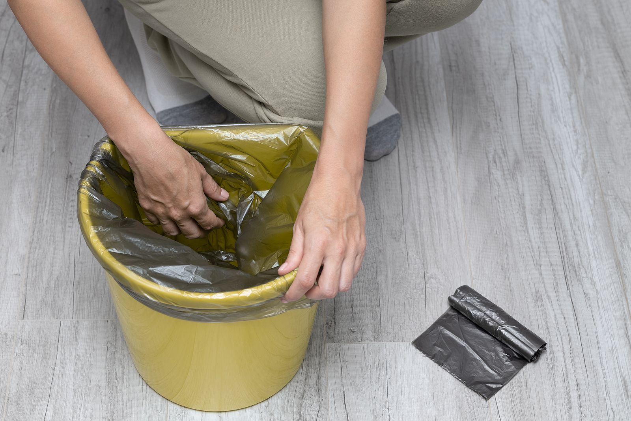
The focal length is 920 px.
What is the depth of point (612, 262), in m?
1.135
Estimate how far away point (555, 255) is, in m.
1.138
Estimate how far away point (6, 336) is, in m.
1.032
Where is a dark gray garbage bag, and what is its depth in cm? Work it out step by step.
Position in the image: (479, 342)
Edge pixels: (431, 326), (534, 360)
Apparent size = √((534 - 431)² + (360 - 326)²) = 108 px
Actual size ≈ 12.5 cm
Distance from the camera = focal length × actual size / apparent size = 920 × 12.5 / 108 = 106.5 cm
